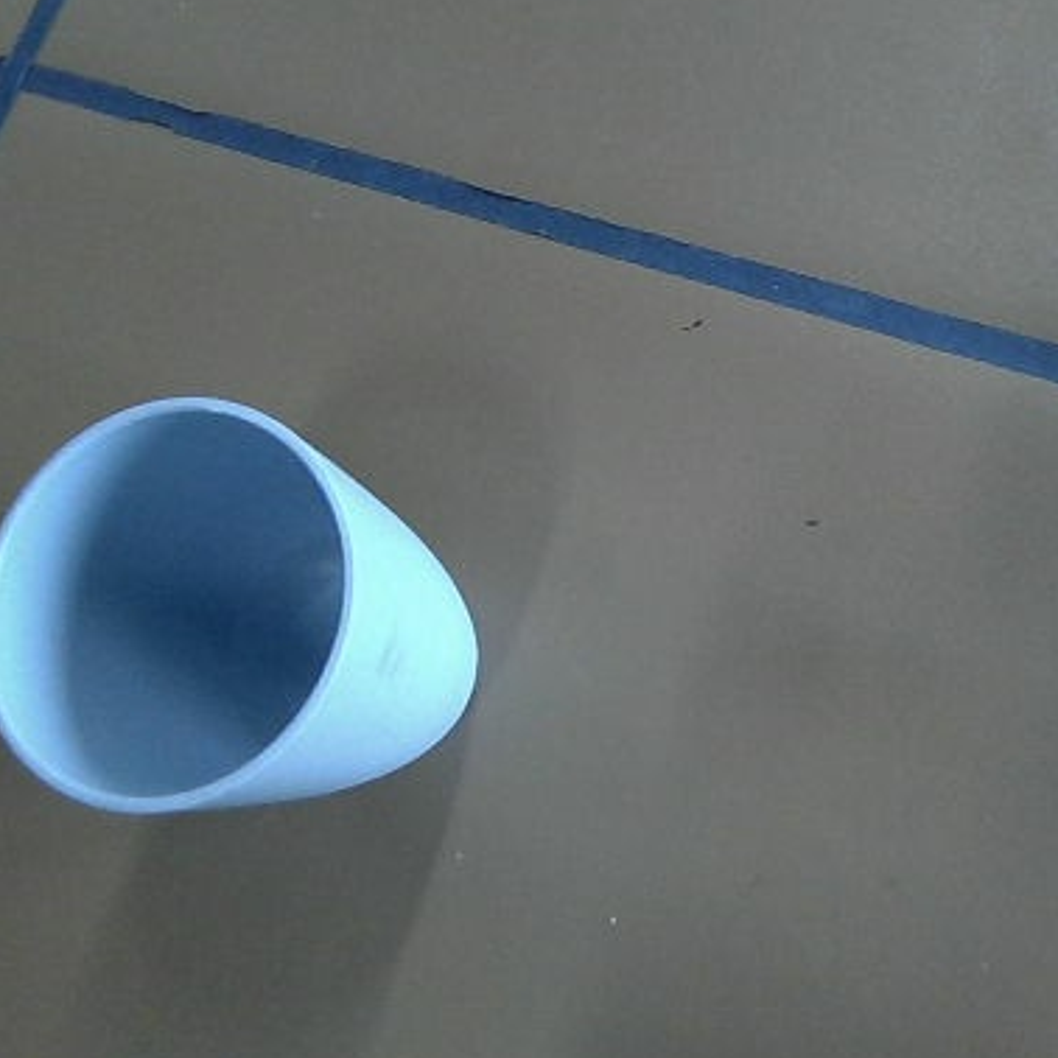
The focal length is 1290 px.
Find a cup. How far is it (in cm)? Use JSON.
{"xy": [216, 628], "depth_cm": 31.8}
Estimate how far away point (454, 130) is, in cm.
37.9
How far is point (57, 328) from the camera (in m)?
0.385
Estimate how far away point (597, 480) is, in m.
0.347
